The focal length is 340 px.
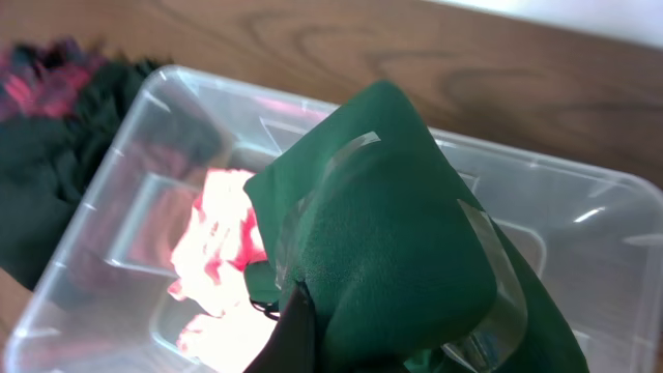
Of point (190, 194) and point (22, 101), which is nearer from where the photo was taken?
point (190, 194)

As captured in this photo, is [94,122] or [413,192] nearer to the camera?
[413,192]

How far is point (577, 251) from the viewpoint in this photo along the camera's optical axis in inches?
10.25

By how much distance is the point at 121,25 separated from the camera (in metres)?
0.529

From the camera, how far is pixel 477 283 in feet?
0.257

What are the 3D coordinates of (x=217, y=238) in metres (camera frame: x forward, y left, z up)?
(0.324, 0.107, -0.052)

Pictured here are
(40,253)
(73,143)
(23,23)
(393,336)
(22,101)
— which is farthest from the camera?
(23,23)

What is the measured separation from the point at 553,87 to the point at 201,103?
35.4cm

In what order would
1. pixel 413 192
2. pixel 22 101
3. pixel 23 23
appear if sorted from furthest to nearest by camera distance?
pixel 23 23 > pixel 22 101 > pixel 413 192

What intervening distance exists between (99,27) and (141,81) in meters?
0.218

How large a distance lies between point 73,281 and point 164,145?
0.433ft

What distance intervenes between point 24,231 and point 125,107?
0.180 metres

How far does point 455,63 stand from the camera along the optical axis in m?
0.378

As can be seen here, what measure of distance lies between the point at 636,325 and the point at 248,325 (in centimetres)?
28.0

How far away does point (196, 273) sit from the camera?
316 millimetres

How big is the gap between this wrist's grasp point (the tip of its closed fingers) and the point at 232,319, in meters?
0.248

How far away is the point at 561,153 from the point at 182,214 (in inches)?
15.02

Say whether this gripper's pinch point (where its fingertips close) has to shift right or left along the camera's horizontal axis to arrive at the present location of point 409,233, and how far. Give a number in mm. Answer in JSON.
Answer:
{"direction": "right", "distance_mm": 21}

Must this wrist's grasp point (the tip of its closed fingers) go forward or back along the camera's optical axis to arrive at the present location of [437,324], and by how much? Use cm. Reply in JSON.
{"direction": "back", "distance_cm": 2.0}

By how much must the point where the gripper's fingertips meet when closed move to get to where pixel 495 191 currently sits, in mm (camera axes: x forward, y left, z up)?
(164, -129, 30)

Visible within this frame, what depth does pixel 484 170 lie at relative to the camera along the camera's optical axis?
0.233m

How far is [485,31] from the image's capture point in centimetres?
38.0

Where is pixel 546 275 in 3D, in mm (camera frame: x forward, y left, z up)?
(295, -193, -80)

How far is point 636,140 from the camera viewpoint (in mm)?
315

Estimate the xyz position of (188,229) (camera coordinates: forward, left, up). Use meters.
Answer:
(0.339, 0.142, -0.045)

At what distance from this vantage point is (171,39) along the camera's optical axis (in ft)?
1.618
